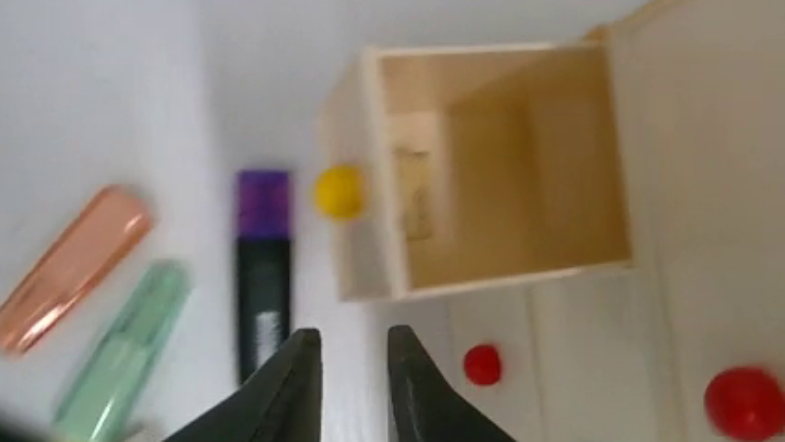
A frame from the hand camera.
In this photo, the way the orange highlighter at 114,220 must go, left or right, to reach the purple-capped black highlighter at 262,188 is right.
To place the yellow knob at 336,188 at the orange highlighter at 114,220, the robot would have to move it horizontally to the left in the image.
